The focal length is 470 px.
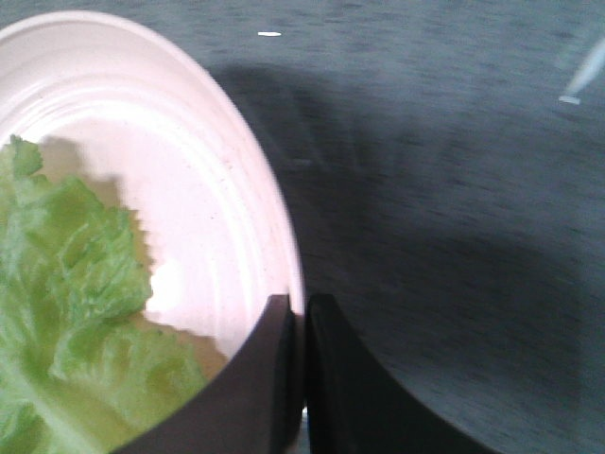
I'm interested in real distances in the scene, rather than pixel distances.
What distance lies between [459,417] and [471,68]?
0.163 metres

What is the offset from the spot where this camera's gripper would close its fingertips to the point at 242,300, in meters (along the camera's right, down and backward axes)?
(-0.019, -0.002, -0.030)

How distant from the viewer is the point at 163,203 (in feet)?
0.541

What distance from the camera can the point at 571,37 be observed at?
23.1cm

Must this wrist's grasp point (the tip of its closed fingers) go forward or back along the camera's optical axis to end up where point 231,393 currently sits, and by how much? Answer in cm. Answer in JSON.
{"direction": "back", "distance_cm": 4.7}

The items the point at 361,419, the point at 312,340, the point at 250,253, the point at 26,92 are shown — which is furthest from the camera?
the point at 26,92

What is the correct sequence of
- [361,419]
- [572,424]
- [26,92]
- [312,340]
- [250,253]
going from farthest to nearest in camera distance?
[572,424] → [26,92] → [250,253] → [312,340] → [361,419]

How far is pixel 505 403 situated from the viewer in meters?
0.203

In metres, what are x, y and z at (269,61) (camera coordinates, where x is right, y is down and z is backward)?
(-0.017, -0.080, -0.250)

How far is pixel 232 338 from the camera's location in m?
0.151

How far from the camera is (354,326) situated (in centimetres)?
21.6

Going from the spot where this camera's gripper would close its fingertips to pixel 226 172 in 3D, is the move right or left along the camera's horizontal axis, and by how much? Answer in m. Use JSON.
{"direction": "left", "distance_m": 0.025}

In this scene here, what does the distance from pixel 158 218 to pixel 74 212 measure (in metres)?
0.031

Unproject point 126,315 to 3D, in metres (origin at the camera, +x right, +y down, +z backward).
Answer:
(-0.060, 0.035, -0.162)

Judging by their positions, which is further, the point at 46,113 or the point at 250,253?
the point at 46,113

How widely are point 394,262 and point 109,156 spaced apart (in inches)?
5.10

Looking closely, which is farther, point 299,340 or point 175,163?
point 175,163

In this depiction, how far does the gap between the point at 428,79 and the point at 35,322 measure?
20.0 cm

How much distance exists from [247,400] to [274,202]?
7.2 cm

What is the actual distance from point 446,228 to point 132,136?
0.141 m

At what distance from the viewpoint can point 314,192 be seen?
0.755 feet

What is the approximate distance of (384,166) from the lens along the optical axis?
228 mm

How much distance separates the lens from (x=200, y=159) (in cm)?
15.8

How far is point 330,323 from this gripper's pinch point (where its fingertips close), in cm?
2.2

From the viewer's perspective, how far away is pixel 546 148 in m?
0.223

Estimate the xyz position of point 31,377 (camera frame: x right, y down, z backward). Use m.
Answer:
(-0.088, 0.054, -0.154)
